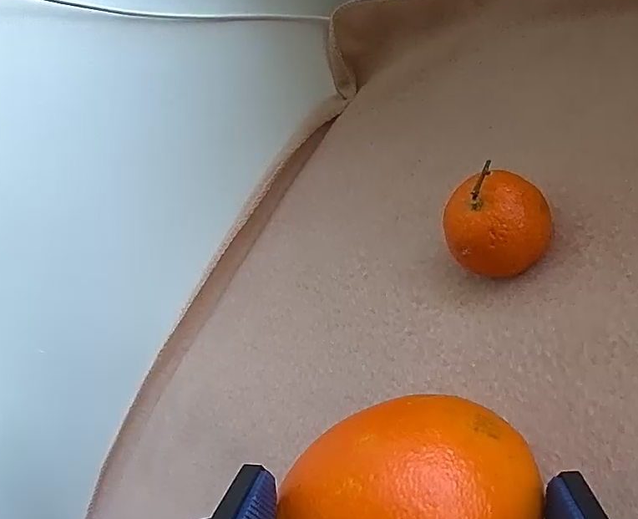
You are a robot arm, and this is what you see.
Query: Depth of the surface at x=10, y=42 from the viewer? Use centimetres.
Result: Roughly 21.4 cm.
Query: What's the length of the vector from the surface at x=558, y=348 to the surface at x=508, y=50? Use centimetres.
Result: Around 16.5 cm.
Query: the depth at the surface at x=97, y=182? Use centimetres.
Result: It's about 26.1 cm away.
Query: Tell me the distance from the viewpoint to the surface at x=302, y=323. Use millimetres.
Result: Close to 232 mm.
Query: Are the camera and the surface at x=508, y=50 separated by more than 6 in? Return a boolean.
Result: True
